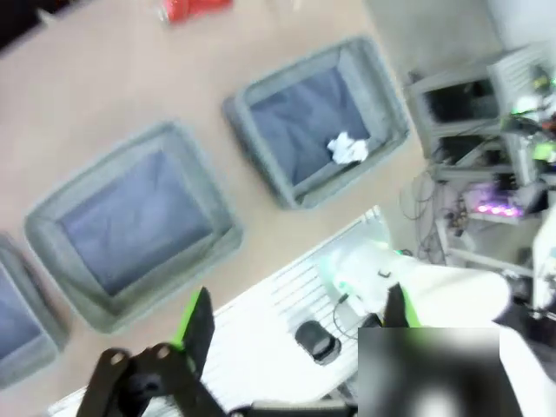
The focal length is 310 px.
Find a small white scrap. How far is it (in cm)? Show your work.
Position in the image: (348, 151)
Edges: (330, 150), (367, 144)
Span in the image = sqrt((367 - 330)^2 + (150 - 144)^2) = 37 px
Actual span: about 7.0 cm
Distance = focal length * actual span / span in the image = 310 * 7.0 / 37 = 58.6 cm
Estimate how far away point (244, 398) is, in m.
0.747
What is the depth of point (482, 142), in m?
1.739
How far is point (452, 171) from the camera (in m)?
1.632
